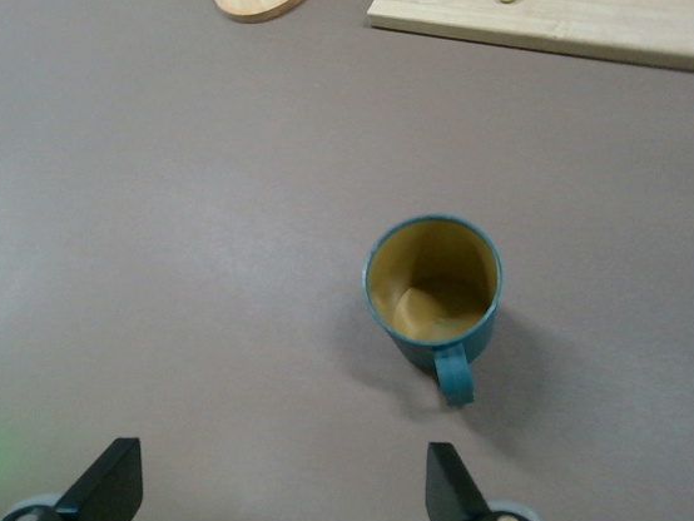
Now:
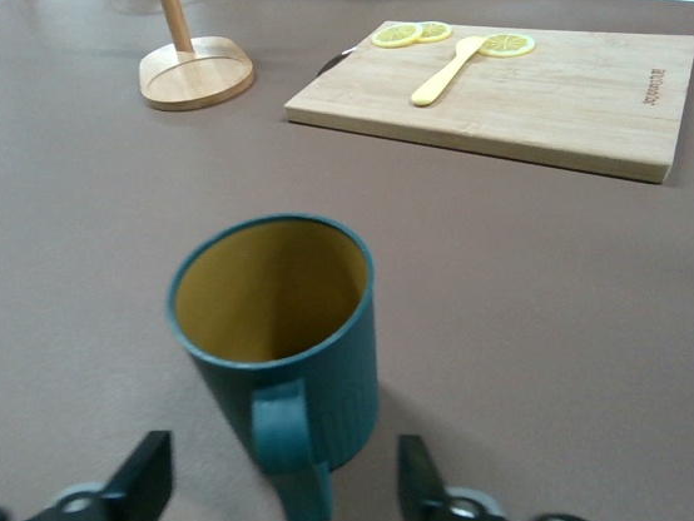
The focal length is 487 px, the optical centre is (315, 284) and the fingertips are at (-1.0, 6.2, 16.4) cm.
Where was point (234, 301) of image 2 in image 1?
[391, 266]
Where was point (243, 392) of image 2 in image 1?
[424, 350]
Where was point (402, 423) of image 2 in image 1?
[509, 328]
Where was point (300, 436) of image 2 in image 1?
[466, 376]
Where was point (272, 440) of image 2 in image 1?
[450, 379]
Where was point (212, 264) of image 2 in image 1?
[381, 253]
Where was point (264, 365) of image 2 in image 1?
[442, 342]
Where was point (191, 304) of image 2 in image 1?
[368, 281]
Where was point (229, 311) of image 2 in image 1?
[387, 273]
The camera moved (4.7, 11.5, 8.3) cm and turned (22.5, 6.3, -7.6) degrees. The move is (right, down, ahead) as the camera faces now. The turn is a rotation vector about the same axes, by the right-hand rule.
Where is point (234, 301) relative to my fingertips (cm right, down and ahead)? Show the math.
In image 1: (391, 266)
Lens distortion: small
Corrected for the turn = (391, 266) rotated by (-22.5, -6.3, 7.6) degrees = (328, 471)
Parallax in y = 471 - 301 = 170 px
Pixels from centre = 471 - 284 = 187 px
Depth = (focal length * move down - pixels from centre * move ahead) / parallax = (487 * 11.5 - 187 * 8.3) / 170 = (5600.5 - 1552.1) / 170 = 4048.4 / 170 = 23.8 cm
Right of the camera = (x - centre x) * depth / focal length = (234 - 315) * 23.8 / 487 = -4.0 cm
Down from the camera = (y - centre y) * depth / focal length = (301 - 284) * 23.8 / 487 = 0.8 cm
From the fingertips = (right, down, depth) - fingertips = (-4.0, 0.8, 23.8) - (-1.0, 6.2, 16.4) = (-3.0, -5.4, 7.4) cm
Between the fingers? no
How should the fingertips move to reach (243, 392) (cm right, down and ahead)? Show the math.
In image 1: (424, 350)
Lens distortion: small
Corrected for the turn = (424, 350) rotated by (-22.5, -6.3, 7.6) degrees = (356, 577)
Parallax in y = 577 - 392 = 185 px
Pixels from centre = 577 - 284 = 293 px
Depth = (focal length * move down - pixels from centre * move ahead) / parallax = (487 * 11.5 - 293 * 8.3) / 185 = (5600.5 - 2431.9) / 185 = 3168.6 / 185 = 17.1 cm
Right of the camera = (x - centre x) * depth / focal length = (243 - 315) * 17.1 / 487 = -2.5 cm
Down from the camera = (y - centre y) * depth / focal length = (392 - 284) * 17.1 / 487 = 3.8 cm
From the fingertips = (right, down, depth) - fingertips = (-2.5, 3.8, 17.1) - (-1.0, 6.2, 16.4) = (-1.5, -2.4, 0.7) cm
Between the fingers? no
